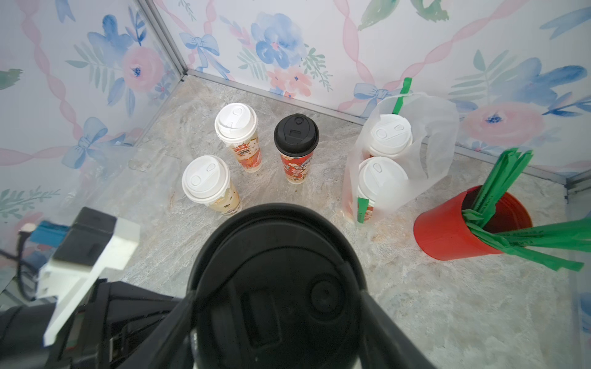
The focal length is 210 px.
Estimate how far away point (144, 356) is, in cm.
6.2
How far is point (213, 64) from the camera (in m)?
0.706
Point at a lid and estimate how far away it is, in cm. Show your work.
Location: (296, 135)
Opposite edges: (275, 142), (318, 129)
Size in the image = √((318 - 275)² + (142 - 129)²) = 45 px
True size ≈ 8.6 cm
Distance from the camera = focal length · true size / size in the image = 210 · 8.6 / 45 = 40.1 cm
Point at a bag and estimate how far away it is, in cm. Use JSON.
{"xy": [432, 116], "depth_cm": 31.5}
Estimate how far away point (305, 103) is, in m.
0.664
